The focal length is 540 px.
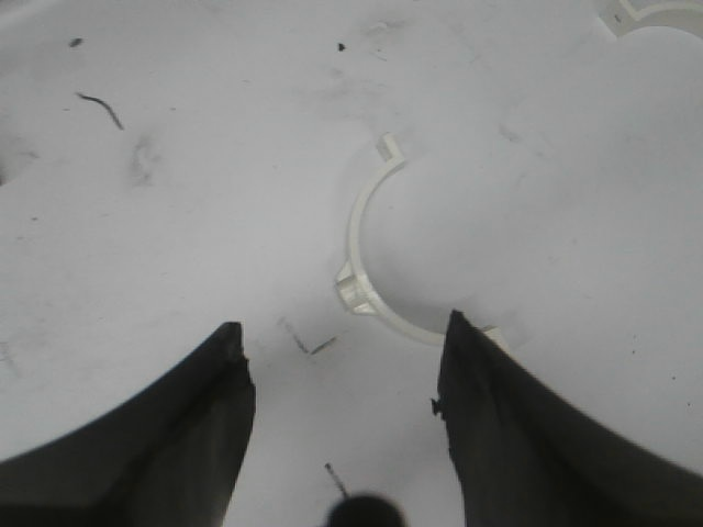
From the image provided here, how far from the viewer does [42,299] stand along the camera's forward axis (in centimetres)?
30.1

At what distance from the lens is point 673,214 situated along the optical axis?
13.32 inches

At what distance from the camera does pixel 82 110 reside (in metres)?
0.32

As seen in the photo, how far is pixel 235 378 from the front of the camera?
107 mm

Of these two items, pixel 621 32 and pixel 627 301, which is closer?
pixel 627 301

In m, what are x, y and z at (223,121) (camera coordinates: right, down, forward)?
(-0.078, -0.071, 0.326)

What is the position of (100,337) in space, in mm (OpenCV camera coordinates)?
(-139, 54, 300)

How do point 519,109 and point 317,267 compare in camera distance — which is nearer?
point 317,267

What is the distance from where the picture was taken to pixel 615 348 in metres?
0.32

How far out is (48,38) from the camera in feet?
1.07

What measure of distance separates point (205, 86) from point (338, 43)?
87 millimetres

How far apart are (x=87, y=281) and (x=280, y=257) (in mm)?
108

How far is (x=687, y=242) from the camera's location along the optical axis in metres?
0.34

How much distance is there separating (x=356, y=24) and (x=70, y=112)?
0.592 feet

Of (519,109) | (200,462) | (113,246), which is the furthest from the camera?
(519,109)

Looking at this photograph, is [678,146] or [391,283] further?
[678,146]

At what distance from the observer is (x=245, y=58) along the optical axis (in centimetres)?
33.4

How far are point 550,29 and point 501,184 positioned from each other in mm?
111

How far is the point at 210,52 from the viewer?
1.091ft

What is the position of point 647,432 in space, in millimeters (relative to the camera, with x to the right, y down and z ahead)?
(171, 112, 314)

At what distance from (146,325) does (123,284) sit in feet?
0.09

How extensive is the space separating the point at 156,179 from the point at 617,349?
0.29 m

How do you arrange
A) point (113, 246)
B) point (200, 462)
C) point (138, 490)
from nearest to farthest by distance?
point (138, 490) < point (200, 462) < point (113, 246)
